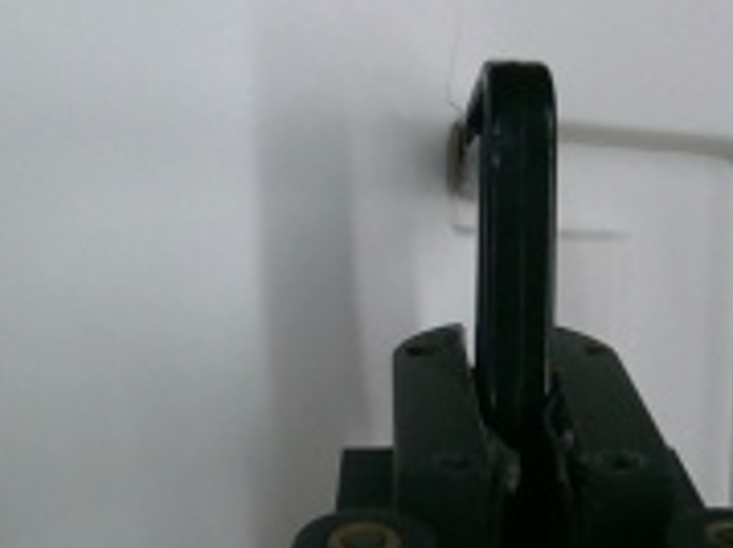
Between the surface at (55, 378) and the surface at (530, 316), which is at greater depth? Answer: The more distant is the surface at (55, 378).
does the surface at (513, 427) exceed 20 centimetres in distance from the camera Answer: No
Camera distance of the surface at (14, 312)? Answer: 14.7 centimetres.
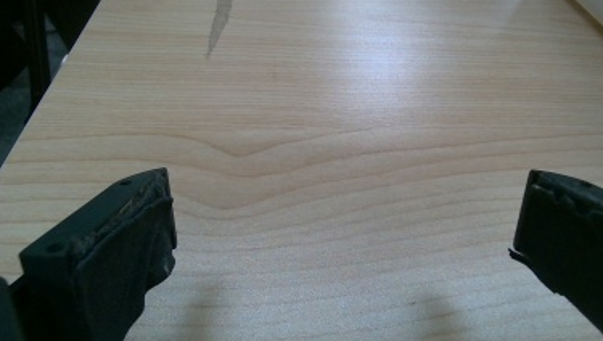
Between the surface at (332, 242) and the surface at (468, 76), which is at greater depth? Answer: The more distant is the surface at (468, 76).
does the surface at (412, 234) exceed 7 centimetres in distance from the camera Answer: Yes
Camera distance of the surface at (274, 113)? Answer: 15.9 centimetres.
